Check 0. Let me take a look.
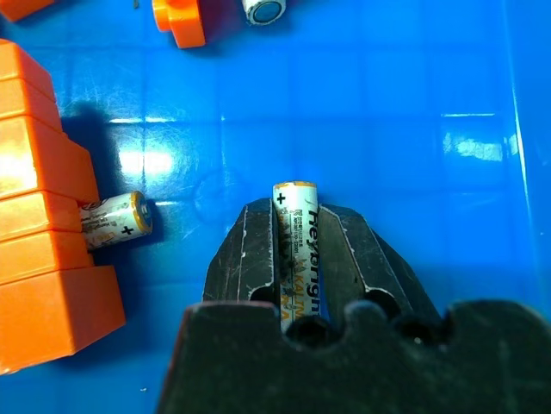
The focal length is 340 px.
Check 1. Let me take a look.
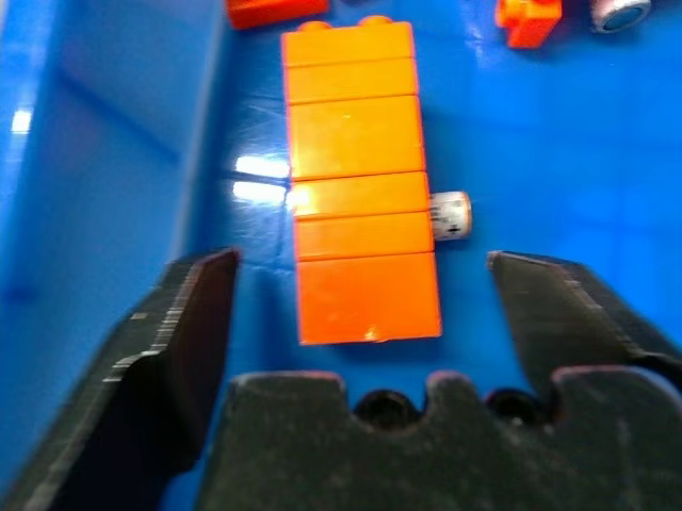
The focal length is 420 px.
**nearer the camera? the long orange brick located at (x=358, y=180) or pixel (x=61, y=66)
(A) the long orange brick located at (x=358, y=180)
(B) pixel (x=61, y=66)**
B

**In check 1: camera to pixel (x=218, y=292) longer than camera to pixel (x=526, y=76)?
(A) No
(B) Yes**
A

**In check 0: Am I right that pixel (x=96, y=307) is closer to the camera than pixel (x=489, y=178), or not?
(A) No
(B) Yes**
B

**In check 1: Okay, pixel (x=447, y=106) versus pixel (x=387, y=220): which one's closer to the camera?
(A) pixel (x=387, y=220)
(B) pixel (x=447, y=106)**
A

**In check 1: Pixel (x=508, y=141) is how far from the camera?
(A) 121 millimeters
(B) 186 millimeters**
A

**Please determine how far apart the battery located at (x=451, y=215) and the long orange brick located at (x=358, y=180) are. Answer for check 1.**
28 millimeters.

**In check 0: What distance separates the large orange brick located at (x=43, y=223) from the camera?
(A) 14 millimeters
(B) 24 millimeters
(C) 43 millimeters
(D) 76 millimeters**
D

